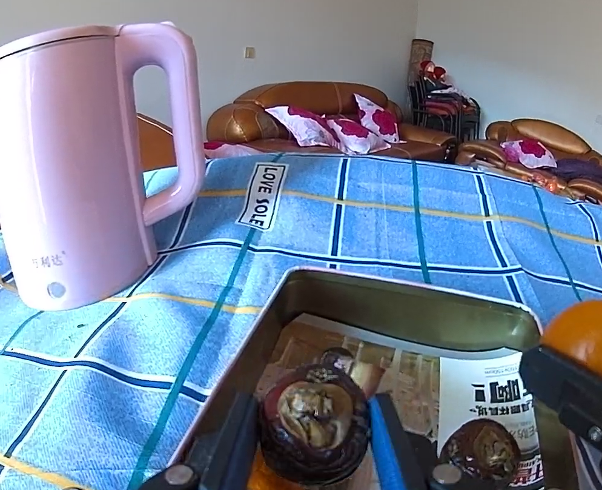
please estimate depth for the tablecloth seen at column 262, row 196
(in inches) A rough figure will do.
Its depth is about 15in.

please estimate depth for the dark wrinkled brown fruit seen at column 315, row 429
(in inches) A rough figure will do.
Its depth is about 4in.

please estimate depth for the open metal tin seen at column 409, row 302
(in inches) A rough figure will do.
Its depth is about 8in.

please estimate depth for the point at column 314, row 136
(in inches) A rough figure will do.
Its depth is about 87in.

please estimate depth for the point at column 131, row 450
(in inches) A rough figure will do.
Its depth is about 6in.

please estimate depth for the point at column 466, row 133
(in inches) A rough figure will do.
Its depth is about 142in.

